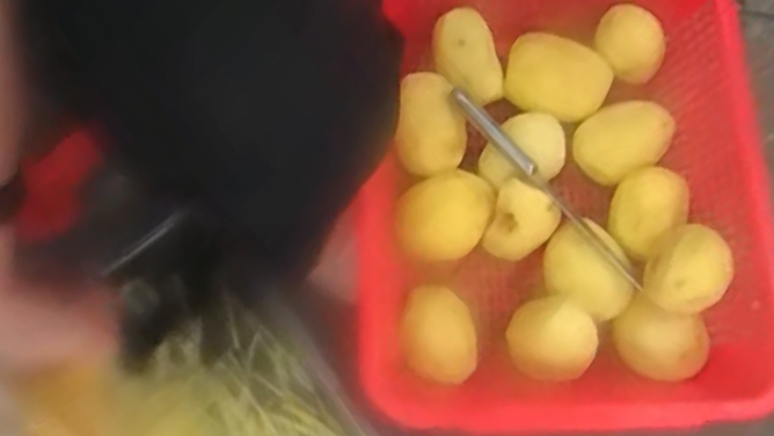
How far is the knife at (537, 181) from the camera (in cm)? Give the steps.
Opposite edges: (452, 90), (639, 283)
Physical span across the view: about 21.9 cm
Span in the image = sqrt((639 - 452)^2 + (283 - 90)^2) = 269 px
Focal length: about 730 px
Depth = focal length * physical span / span in the image = 730 * 21.9 / 269 = 59.4 cm
